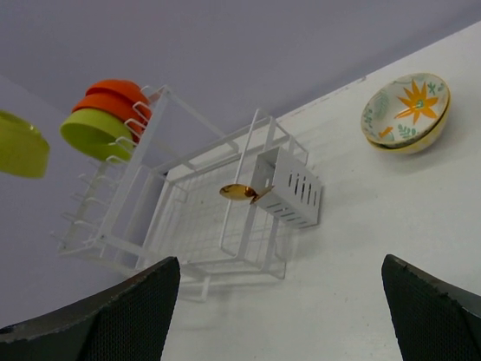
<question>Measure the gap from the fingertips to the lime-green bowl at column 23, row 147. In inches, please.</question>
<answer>~16.9in.</answer>
